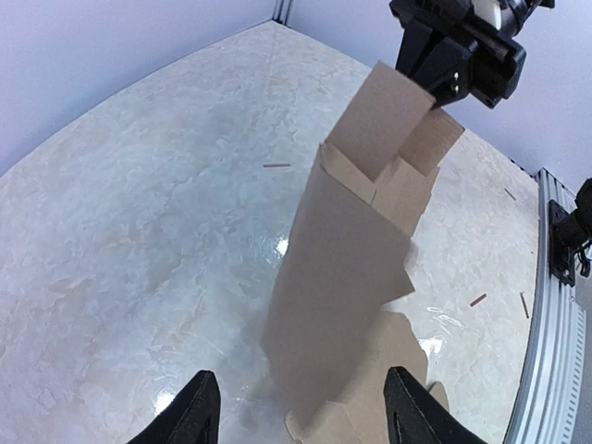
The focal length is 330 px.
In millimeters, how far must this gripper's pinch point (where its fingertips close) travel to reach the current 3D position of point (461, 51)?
204

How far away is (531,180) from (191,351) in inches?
27.43

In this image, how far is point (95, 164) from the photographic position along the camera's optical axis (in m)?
0.348

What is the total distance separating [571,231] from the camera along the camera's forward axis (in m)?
0.443

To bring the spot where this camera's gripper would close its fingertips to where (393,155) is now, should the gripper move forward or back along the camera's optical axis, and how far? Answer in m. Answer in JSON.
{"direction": "forward", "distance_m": 0.069}

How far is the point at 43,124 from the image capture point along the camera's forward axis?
13.70 inches

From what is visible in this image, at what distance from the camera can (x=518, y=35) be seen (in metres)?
0.464

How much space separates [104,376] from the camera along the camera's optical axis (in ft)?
0.770

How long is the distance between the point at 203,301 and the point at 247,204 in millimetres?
123

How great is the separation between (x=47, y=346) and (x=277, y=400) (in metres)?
0.224

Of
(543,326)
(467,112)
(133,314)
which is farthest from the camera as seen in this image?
(467,112)

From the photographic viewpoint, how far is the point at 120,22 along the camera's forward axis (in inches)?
14.27

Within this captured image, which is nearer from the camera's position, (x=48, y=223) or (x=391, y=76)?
(x=391, y=76)

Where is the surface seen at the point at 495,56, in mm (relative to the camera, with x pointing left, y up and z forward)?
(-127, 106, 163)

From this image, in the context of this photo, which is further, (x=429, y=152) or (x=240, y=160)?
(x=240, y=160)

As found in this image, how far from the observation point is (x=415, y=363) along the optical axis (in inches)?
12.13

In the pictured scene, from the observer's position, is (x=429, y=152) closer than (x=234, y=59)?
Yes

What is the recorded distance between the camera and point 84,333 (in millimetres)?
249

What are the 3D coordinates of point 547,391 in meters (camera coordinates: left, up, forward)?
(-0.344, -0.233, 0.314)

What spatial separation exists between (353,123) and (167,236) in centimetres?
23.5

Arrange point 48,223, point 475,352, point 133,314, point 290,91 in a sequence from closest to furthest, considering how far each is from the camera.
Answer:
point 133,314 < point 48,223 < point 475,352 < point 290,91

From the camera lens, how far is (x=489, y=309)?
1.210 ft

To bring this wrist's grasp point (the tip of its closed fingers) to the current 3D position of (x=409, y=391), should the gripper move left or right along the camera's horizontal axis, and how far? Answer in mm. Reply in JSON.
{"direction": "right", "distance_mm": 28}

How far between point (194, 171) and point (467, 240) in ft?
1.245

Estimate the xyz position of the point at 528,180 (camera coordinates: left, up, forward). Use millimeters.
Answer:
(-488, 88, 565)

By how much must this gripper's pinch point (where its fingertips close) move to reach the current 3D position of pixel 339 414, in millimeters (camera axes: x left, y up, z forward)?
(-37, -126, 169)

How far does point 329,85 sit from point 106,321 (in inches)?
19.70
